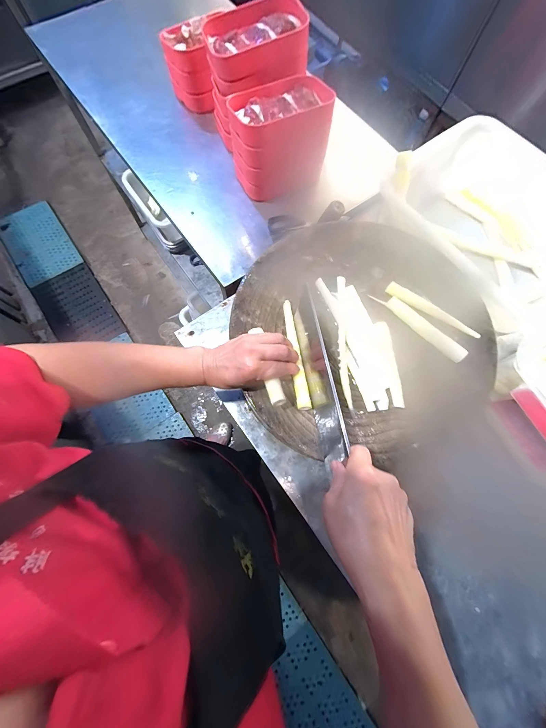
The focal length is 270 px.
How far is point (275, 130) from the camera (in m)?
0.50
